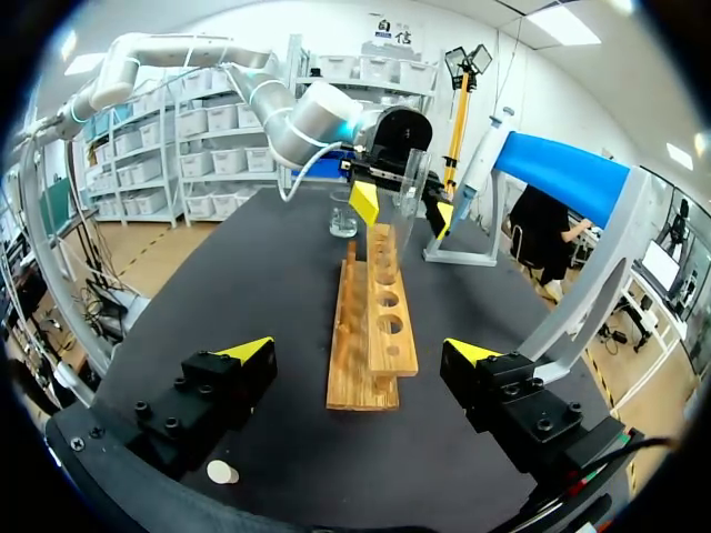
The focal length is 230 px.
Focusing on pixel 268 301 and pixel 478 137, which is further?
pixel 478 137

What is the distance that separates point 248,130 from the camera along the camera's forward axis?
1603 mm

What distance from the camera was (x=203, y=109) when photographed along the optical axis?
4.598 feet

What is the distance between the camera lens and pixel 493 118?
25.4cm

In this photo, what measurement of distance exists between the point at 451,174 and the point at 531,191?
0.728 meters

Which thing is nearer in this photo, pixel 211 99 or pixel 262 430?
pixel 262 430

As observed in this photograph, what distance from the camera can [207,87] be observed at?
133.4cm

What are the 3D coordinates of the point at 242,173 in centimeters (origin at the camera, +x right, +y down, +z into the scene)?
(-104.4, -76.1, 179.9)

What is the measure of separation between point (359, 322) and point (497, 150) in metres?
0.308

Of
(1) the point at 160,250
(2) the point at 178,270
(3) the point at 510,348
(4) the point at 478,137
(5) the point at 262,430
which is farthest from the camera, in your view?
(4) the point at 478,137

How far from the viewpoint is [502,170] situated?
0.898 ft

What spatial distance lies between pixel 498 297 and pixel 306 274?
0.329 metres

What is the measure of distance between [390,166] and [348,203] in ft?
0.626

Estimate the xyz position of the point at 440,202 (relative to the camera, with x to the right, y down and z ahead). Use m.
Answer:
(0.087, -0.062, 0.239)

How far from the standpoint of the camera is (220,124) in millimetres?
1548

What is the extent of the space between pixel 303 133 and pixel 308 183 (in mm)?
1917

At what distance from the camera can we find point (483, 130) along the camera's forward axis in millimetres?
1995

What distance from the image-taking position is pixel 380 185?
26.7cm

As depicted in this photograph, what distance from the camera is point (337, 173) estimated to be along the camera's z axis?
5.823 feet

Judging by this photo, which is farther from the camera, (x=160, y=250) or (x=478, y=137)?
(x=478, y=137)

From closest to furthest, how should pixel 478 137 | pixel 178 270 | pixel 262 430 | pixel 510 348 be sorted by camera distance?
pixel 262 430, pixel 510 348, pixel 178 270, pixel 478 137

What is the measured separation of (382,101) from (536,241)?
152.2 centimetres

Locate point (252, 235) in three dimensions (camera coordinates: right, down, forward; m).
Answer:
(-0.226, -0.049, 0.455)
